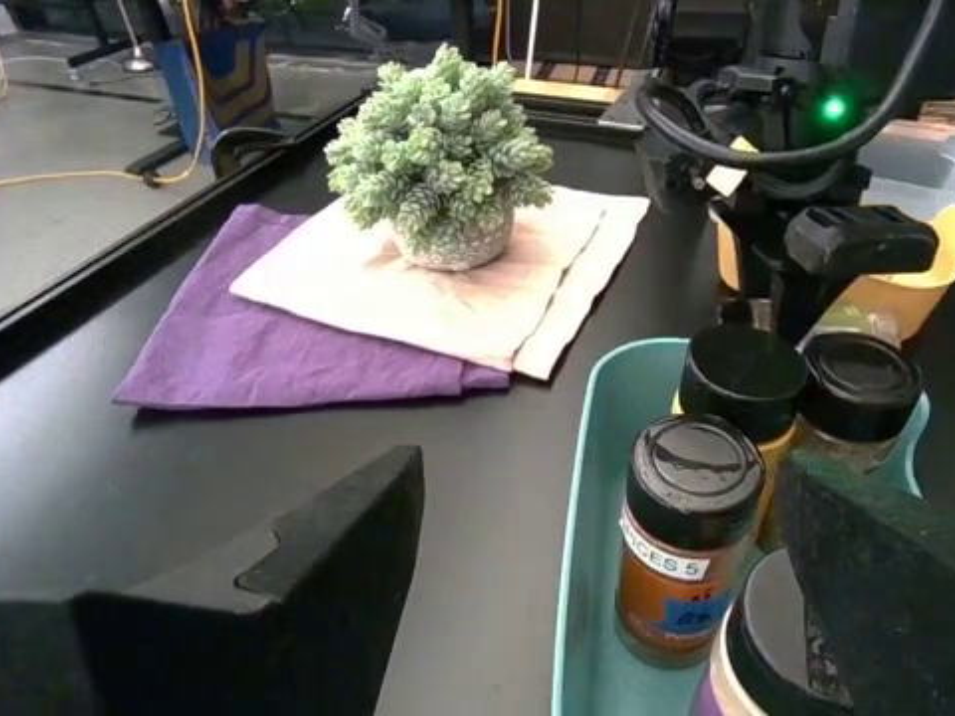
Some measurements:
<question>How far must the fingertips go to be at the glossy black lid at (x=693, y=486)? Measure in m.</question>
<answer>0.109 m.</answer>
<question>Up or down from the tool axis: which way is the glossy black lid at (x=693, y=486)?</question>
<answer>Down.</answer>
